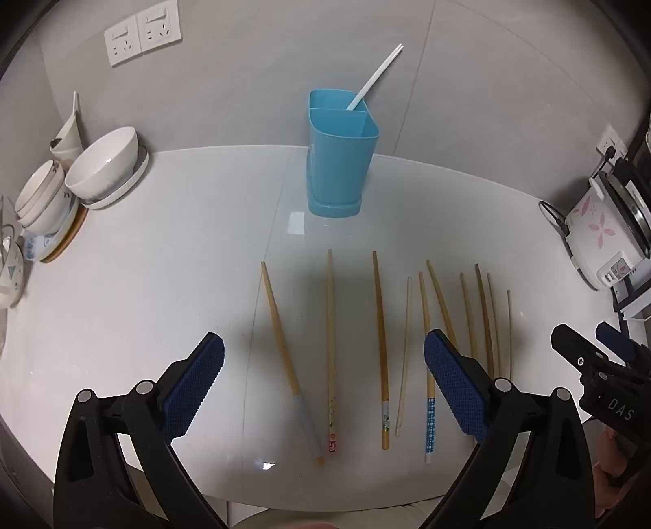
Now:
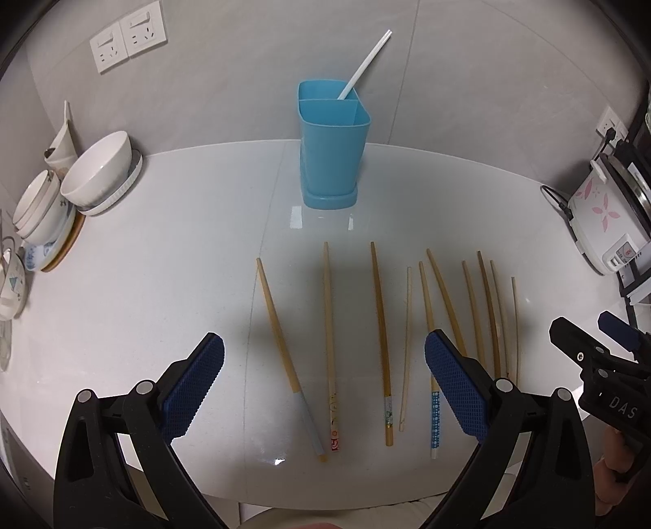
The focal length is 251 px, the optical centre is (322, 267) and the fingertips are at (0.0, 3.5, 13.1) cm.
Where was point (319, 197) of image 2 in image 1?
[324, 206]
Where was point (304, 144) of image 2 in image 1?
[313, 152]
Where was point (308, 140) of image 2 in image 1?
[317, 149]
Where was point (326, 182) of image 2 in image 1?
[332, 191]
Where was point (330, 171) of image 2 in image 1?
[337, 180]
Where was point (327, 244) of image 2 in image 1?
[331, 252]
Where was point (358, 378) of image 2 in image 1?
[356, 385]
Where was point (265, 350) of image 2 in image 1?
[266, 354]
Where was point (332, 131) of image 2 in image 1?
[341, 141]
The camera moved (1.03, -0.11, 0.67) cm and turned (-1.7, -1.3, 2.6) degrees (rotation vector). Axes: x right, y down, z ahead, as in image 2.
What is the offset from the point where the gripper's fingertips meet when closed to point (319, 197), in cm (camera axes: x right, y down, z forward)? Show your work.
Match in image 1: (324, 206)
Lens distortion: small
With the camera's turn undone = (324, 206) rotated by (1.7, 1.3, -2.6) degrees = (327, 198)
Parallax in x = 327 − 319 = 8 px, too small to triangulate
Depth ≈ 32.6 cm
Right of the camera ≈ -0.5 cm
Down from the camera ≈ -9.3 cm
From the fingertips = (right, down, depth) − fingertips = (-0.5, -9.3, 32.6) − (0.0, 3.5, 13.1) = (-0.5, -12.8, 19.5) cm
Between the fingers? no
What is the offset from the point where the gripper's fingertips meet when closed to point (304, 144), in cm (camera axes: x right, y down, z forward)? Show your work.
Match in image 1: (313, 152)
Lens distortion: small
With the camera's turn undone = (313, 152) rotated by (1.7, 1.3, -2.6) degrees = (313, 143)
Parallax in x = 313 − 304 = 9 px, too small to triangulate
Depth ≈ 26.1 cm
Right of the camera ≈ -2.1 cm
Down from the camera ≈ -14.0 cm
From the fingertips = (right, down, depth) − fingertips = (-2.1, -14.0, 26.1) − (0.0, 3.5, 13.1) = (-2.1, -17.5, 13.0) cm
Between the fingers? no
